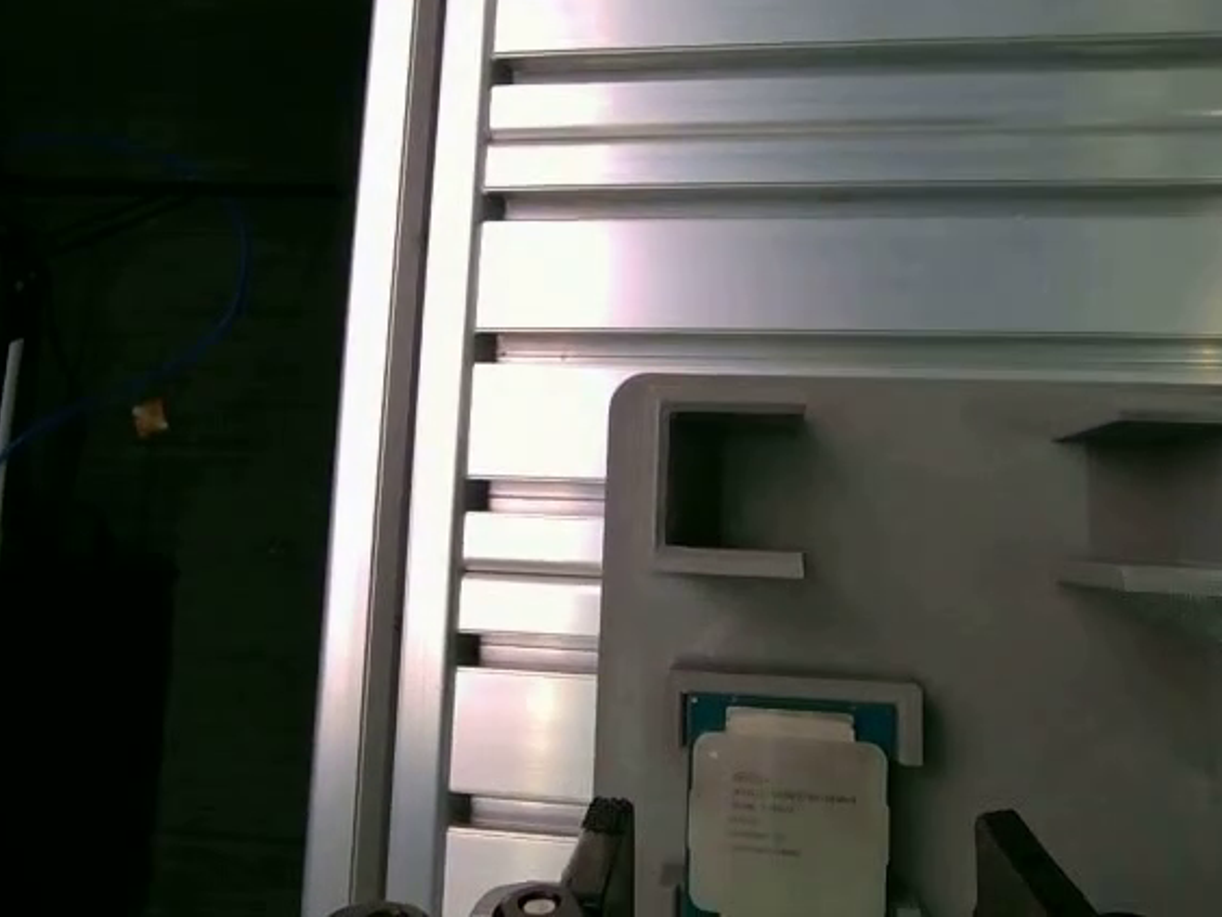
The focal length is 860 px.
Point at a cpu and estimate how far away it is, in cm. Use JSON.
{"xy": [787, 811], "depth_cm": 19.4}
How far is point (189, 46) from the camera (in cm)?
116.0
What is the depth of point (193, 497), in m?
1.097
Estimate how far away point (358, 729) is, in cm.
21.6
